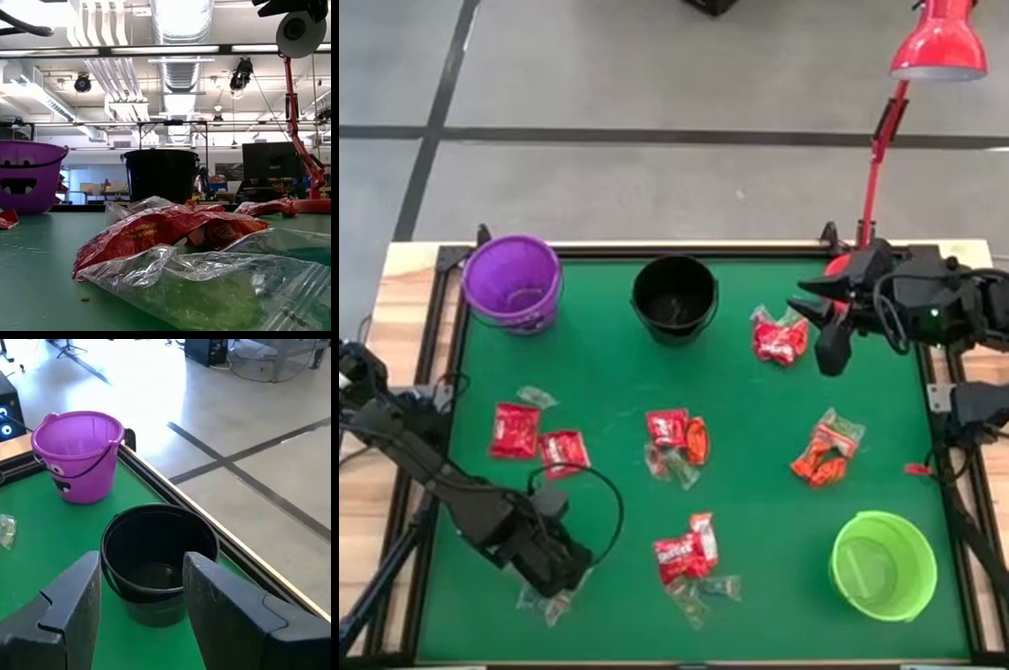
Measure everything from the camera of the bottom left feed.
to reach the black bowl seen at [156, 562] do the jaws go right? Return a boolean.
True
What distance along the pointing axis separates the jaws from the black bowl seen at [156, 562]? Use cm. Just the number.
35.7
